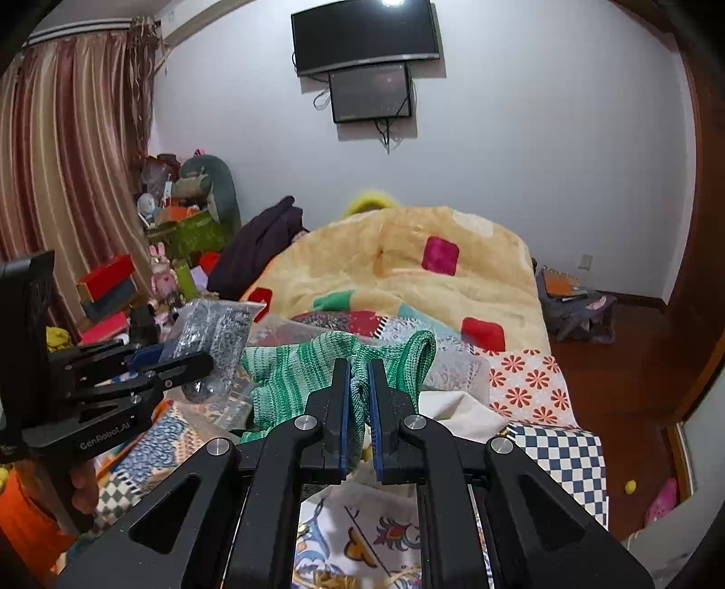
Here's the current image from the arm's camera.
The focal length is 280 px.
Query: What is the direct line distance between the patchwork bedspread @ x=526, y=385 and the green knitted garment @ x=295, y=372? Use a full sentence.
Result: The actual distance between the patchwork bedspread @ x=526, y=385 and the green knitted garment @ x=295, y=372 is close to 0.381 metres.
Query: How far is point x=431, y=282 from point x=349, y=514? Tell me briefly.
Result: The distance separating point x=431, y=282 and point x=349, y=514 is roughly 0.488 metres.
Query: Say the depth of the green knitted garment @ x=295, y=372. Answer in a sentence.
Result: The distance between the camera and the green knitted garment @ x=295, y=372 comes out to 0.132 metres.
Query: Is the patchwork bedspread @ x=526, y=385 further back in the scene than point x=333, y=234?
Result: no
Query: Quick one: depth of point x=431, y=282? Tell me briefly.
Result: Point x=431, y=282 appears at a camera distance of 0.591 metres.
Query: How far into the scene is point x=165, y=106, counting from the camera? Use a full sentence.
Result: In this image, the depth of point x=165, y=106 is roughly 1.375 metres.
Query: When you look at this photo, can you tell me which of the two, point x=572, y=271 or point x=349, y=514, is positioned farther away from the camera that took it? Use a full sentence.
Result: Comparing how far point x=572, y=271 and point x=349, y=514 are from the camera, the farther is point x=572, y=271.
